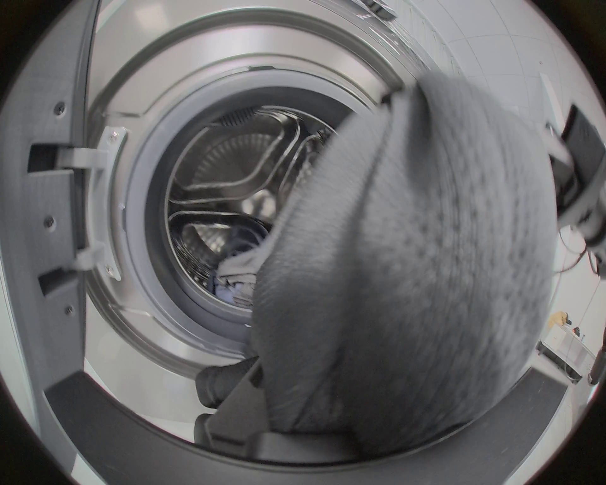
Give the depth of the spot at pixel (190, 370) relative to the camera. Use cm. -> 15.2 cm
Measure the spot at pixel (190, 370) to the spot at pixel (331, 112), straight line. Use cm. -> 35.5 cm
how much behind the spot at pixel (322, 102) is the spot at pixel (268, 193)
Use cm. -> 27.3 cm
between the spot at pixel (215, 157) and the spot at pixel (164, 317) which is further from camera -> The spot at pixel (215, 157)
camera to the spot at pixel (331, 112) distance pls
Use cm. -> 14.7 cm
